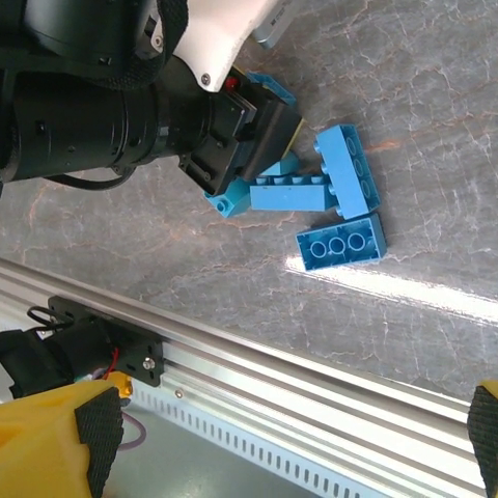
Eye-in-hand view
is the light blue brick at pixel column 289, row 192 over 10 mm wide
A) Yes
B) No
A
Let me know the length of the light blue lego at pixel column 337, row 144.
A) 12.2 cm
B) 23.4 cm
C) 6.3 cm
C
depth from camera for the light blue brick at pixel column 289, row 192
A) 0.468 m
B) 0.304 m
B
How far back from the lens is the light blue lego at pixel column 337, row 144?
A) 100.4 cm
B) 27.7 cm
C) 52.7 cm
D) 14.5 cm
B
